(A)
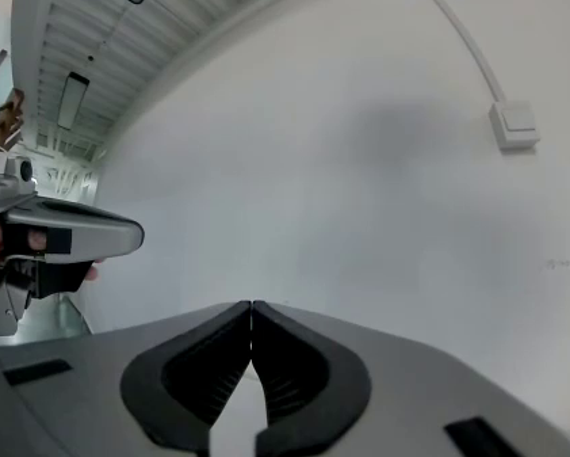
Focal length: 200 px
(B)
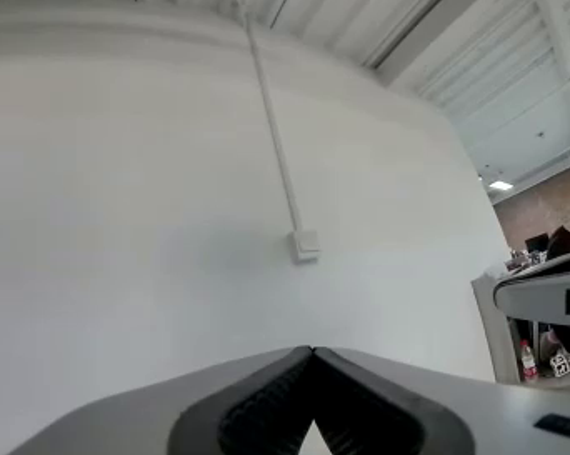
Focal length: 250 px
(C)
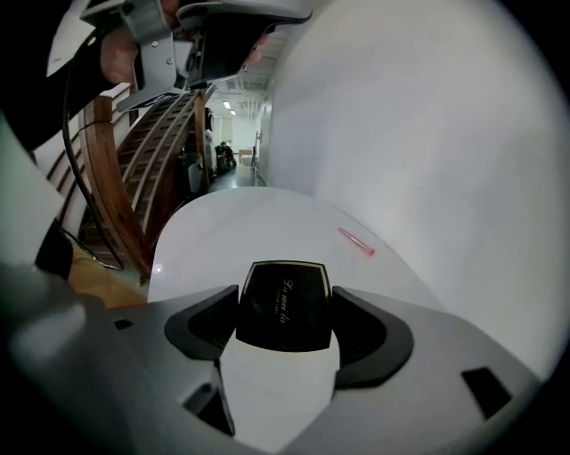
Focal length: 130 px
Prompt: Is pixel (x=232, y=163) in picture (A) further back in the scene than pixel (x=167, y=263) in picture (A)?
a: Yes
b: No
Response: b

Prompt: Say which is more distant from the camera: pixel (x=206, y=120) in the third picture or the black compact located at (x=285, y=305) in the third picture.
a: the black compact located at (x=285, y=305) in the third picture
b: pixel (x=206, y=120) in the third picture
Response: b

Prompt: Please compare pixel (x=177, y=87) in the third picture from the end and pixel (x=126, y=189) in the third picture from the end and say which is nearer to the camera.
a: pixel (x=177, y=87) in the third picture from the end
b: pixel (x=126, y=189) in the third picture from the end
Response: a

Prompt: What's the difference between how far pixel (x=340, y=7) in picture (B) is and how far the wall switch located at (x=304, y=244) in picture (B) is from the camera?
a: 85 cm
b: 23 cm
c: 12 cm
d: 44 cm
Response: d

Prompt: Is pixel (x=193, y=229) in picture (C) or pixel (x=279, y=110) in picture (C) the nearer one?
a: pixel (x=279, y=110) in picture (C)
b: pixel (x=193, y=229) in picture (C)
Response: b

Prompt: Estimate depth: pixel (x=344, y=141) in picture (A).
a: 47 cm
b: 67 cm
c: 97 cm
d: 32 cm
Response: a

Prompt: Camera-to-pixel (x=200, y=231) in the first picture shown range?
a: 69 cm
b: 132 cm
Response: a

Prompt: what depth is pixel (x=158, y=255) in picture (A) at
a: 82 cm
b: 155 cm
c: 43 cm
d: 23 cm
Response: a

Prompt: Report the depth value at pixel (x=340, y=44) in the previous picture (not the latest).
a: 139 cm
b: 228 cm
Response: a

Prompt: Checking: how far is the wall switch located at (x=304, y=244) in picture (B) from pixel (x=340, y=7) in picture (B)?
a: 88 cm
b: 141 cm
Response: b

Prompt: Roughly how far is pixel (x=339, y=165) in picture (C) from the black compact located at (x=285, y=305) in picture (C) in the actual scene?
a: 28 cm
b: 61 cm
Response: b

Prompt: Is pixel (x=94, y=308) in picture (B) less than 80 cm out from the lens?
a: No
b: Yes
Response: b

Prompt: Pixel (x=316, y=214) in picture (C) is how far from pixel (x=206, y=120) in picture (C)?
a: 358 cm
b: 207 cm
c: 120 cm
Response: a

